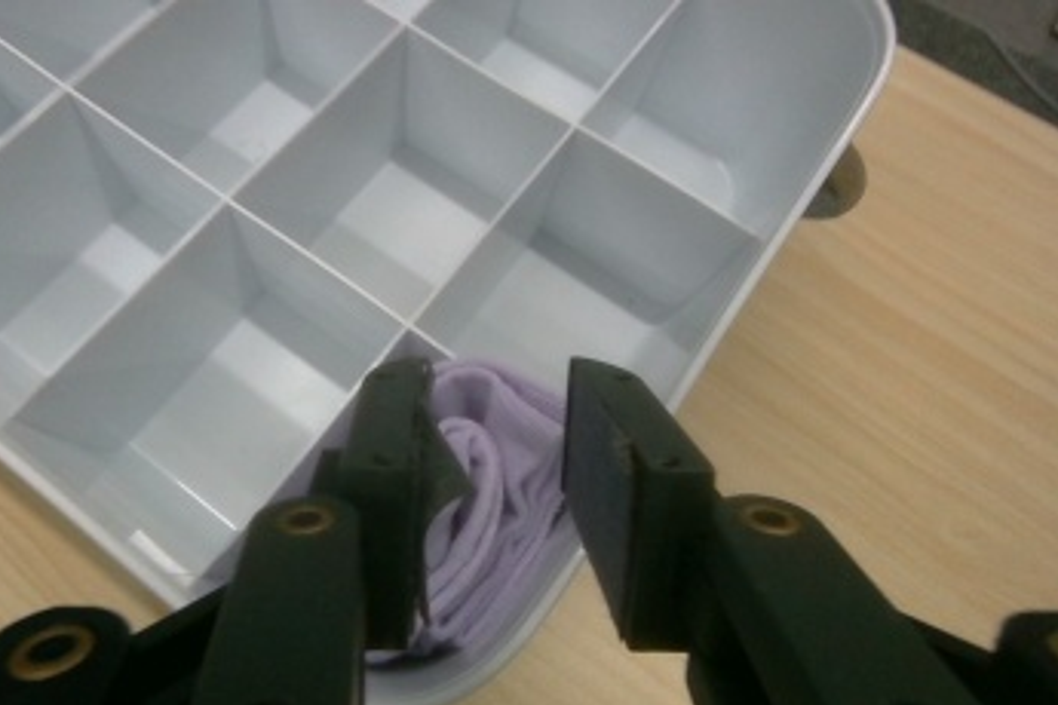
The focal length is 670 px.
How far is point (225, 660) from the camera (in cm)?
5.1
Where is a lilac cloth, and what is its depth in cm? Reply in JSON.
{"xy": [495, 415], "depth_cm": 15.3}
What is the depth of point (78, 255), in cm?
23.1
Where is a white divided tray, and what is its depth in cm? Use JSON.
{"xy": [571, 219], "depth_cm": 22.3}
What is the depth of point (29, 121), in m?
0.186
